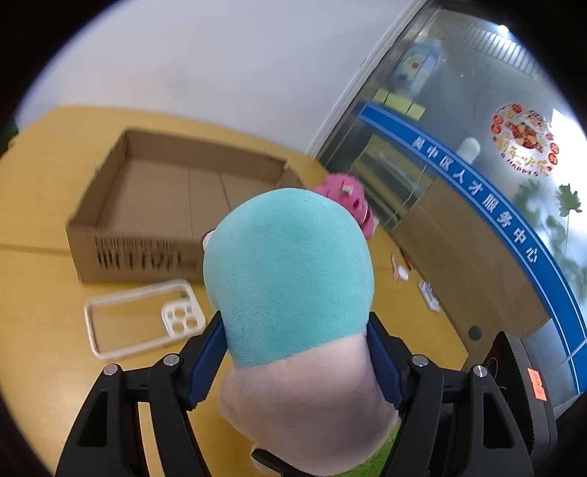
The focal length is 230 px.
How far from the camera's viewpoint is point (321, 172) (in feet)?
3.37

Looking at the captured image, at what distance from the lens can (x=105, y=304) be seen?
0.20 metres

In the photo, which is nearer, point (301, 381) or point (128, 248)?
point (301, 381)

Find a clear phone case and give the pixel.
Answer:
(143, 316)

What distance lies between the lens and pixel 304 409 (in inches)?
3.09

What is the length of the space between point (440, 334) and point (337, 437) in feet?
2.16

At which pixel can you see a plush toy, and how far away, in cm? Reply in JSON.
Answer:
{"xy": [290, 264], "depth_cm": 9.5}

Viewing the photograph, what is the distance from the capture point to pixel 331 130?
106.2 cm

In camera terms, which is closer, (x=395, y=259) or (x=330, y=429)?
(x=330, y=429)

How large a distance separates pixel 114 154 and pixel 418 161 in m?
1.00

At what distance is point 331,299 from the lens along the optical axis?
9.3 centimetres

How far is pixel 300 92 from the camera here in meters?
0.86

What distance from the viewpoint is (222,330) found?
9.9 centimetres

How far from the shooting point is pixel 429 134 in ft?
2.36

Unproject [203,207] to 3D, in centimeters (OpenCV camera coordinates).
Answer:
(-17.8, -9.1, 41.2)

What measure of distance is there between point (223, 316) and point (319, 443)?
0.08 metres

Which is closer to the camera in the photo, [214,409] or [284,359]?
[284,359]

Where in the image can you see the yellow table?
(40,206)

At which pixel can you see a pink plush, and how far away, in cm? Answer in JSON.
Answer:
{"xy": [352, 198], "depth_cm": 62.2}

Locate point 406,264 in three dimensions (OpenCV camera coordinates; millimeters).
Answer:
(414, 37, 764)

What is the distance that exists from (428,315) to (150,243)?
70.9 cm
